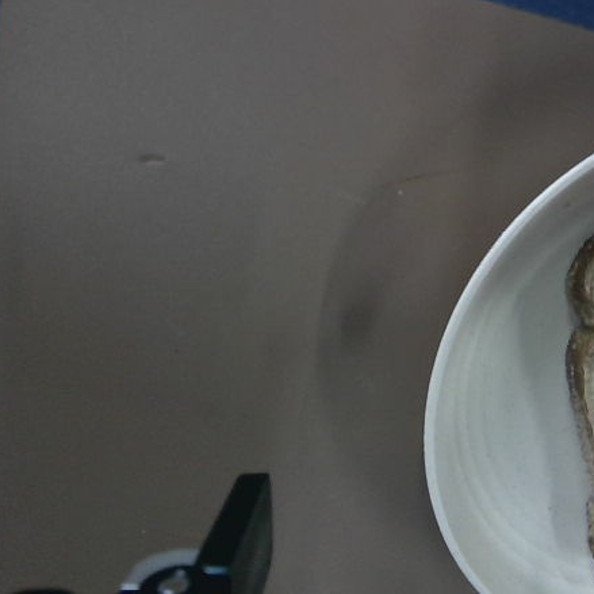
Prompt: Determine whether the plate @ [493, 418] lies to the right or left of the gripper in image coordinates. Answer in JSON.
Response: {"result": "right"}

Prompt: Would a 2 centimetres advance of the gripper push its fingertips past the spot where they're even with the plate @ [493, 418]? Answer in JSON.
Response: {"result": false}

